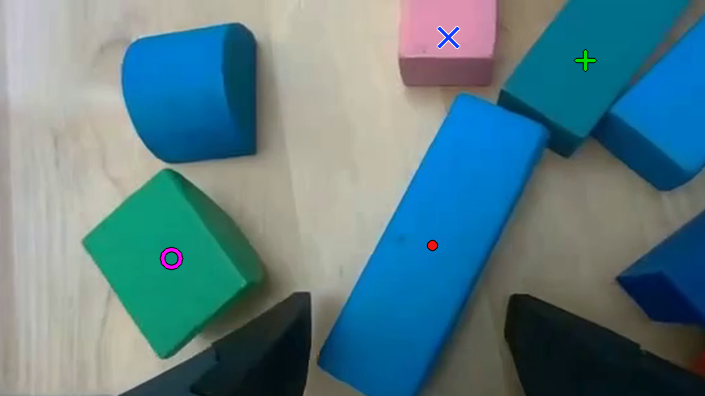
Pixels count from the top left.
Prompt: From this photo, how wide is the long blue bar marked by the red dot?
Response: 2.4 centimetres

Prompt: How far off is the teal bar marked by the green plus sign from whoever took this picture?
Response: 10.0 centimetres

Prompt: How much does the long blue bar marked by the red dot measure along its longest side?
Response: 7.2 centimetres

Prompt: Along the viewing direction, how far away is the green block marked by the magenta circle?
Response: 10.1 centimetres

